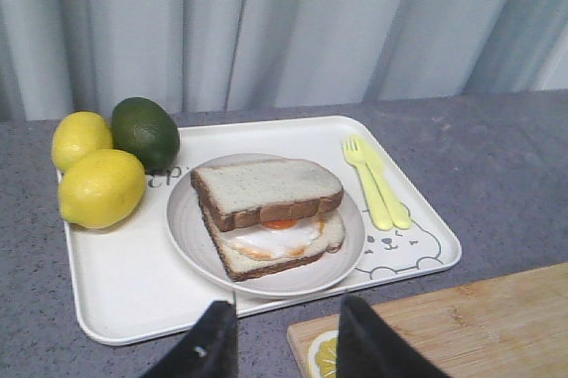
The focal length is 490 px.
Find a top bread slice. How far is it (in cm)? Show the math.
Location: (246, 193)
Opposite edges: (199, 200), (342, 185)
Size in pixels = √((342 - 199)² + (200 - 185)²) = 144 px
Actual size ≈ 14.0 cm
Distance from the camera = focal length · actual size / size in pixels = 490 · 14.0 / 144 = 47.6 cm
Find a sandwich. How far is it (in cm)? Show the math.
Location: (272, 220)
Opposite edges: (206, 228), (342, 190)
Size in pixels = √((342 - 206)² + (228 - 190)²) = 141 px
Actual size ≈ 13.6 cm
Distance from the camera = focal length · actual size / size in pixels = 490 · 13.6 / 141 = 47.3 cm
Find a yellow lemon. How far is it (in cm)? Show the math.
Location: (100, 190)
Opposite edges: (102, 149), (102, 227)
Size in pixels = 227 - 149 = 78 px
Actual size ≈ 7.2 cm
Distance from the camera = focal length · actual size / size in pixels = 490 · 7.2 / 78 = 45.2 cm
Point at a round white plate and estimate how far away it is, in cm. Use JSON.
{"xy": [310, 278], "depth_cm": 46.0}
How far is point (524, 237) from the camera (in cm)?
56.2
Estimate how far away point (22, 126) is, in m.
0.55
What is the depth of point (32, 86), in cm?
54.3
